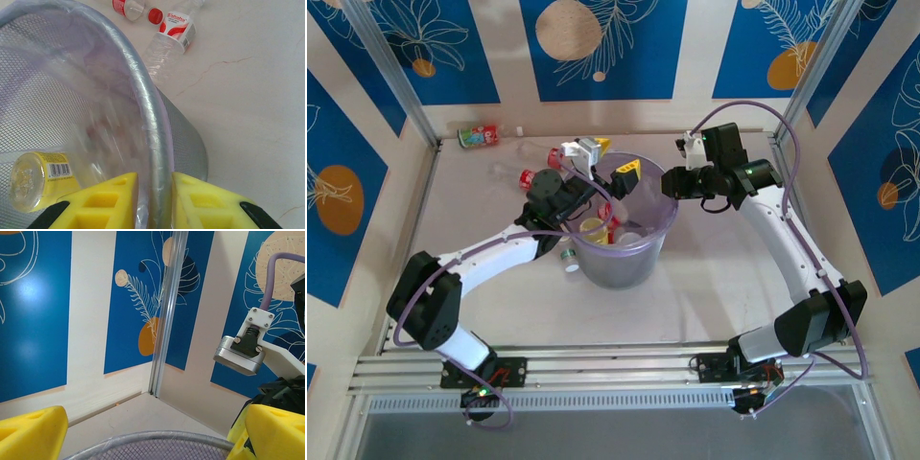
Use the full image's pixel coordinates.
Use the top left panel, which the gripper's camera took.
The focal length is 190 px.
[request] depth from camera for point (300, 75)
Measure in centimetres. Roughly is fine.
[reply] approximately 30 cm
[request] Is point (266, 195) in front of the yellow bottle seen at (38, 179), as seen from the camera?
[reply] no
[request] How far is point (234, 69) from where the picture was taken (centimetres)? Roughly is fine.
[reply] approximately 34 cm
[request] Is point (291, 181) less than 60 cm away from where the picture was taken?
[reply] yes
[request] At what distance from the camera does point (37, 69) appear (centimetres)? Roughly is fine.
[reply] approximately 21 cm
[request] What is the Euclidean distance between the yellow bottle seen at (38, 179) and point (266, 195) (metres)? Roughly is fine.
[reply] approximately 0.31 m
